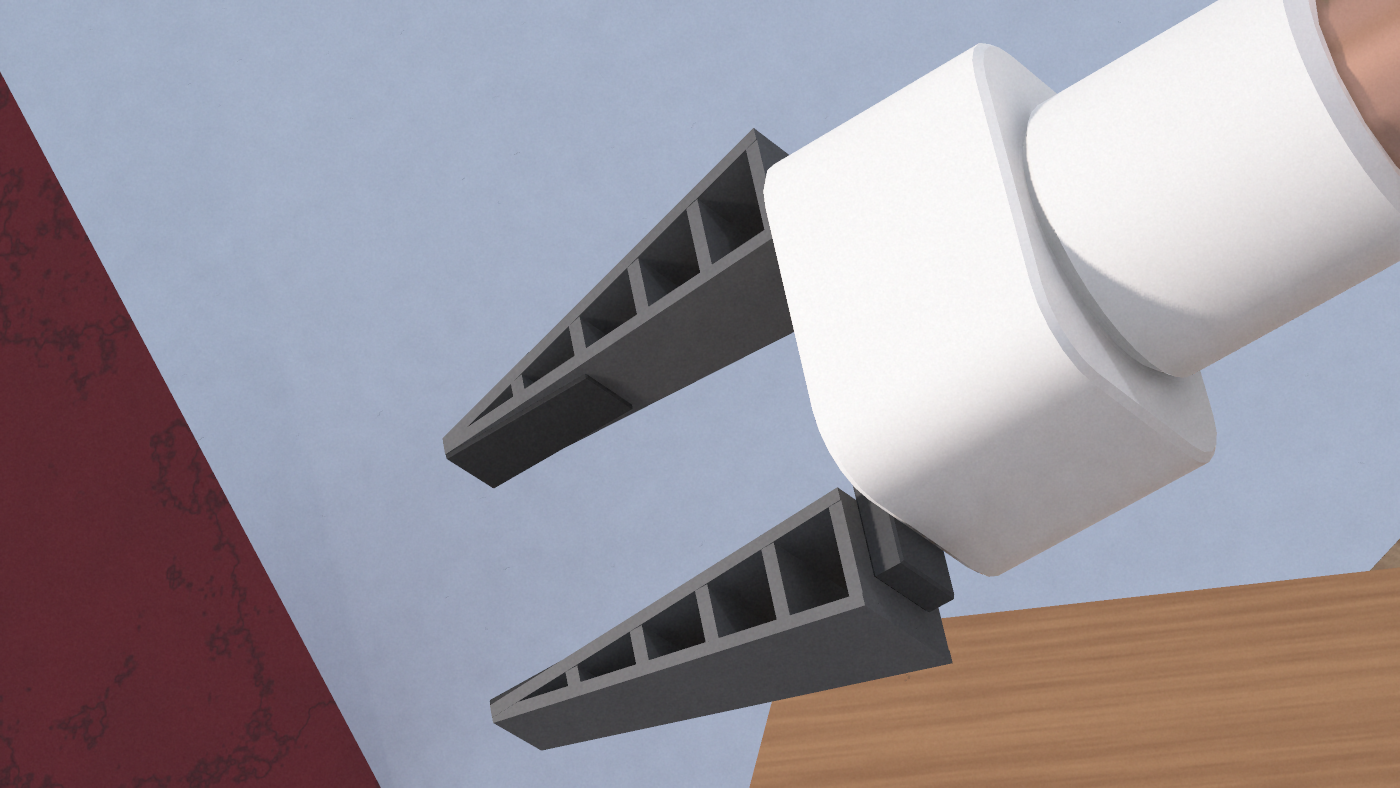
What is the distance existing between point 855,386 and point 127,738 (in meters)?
1.771

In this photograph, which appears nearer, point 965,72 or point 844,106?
point 965,72

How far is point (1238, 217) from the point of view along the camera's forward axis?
797 mm

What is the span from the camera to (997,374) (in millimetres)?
802

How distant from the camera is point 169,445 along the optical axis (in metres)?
2.517

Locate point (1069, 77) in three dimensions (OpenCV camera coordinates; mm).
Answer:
(222, -191, 3023)

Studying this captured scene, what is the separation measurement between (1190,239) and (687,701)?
0.121 meters

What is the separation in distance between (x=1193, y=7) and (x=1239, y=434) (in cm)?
40.5

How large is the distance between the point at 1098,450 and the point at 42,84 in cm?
266.3

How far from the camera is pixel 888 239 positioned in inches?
32.34

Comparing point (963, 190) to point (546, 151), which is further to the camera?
point (546, 151)

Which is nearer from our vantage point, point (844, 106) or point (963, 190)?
point (963, 190)

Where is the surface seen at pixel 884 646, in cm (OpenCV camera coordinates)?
(3.0, 4.2, 82.7)

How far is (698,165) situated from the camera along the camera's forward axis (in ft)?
10.122

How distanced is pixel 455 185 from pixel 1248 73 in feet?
7.799

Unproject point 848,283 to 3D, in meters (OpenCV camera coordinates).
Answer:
(0.024, -0.018, 0.823)

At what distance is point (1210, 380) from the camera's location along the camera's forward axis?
108.78 inches

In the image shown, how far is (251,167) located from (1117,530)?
0.792 metres

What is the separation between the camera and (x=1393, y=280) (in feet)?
9.104

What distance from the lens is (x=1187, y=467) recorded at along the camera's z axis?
0.827 m

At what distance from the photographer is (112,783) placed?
2548 millimetres
